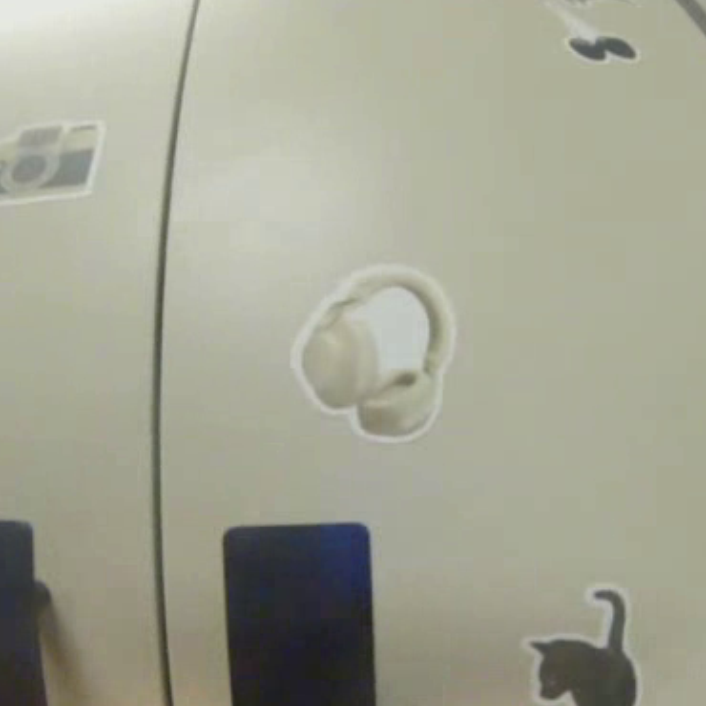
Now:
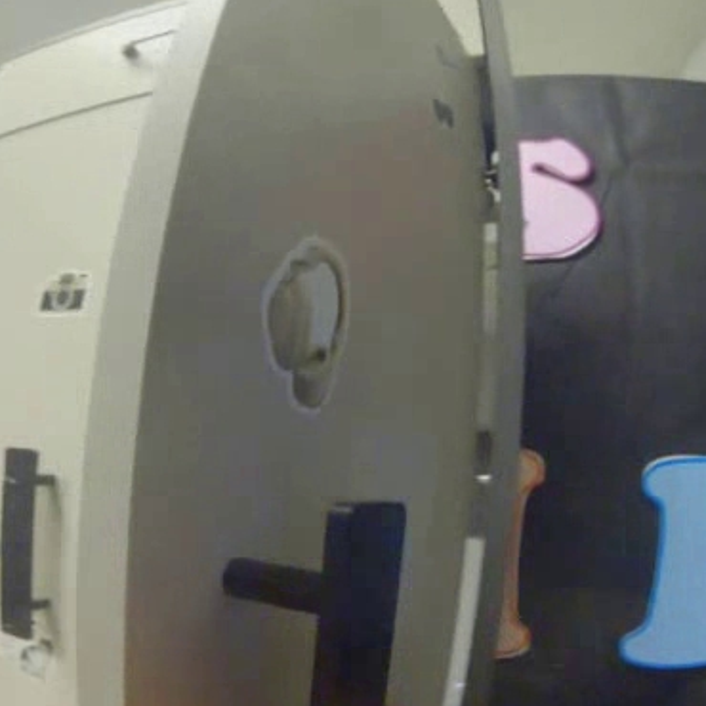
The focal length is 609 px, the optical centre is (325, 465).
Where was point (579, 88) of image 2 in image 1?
hidden
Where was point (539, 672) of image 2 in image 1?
hidden
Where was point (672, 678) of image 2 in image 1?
hidden
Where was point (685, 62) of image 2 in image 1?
hidden
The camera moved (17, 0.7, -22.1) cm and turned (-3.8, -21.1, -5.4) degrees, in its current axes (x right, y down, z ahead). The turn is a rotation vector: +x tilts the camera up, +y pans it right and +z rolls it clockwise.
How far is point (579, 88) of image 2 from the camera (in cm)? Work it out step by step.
Same point in image 1: hidden, so can't triangulate
Depth ~ 70.7 cm
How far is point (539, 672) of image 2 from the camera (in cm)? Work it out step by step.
Same point in image 1: hidden, so can't triangulate
Depth ~ 70.2 cm
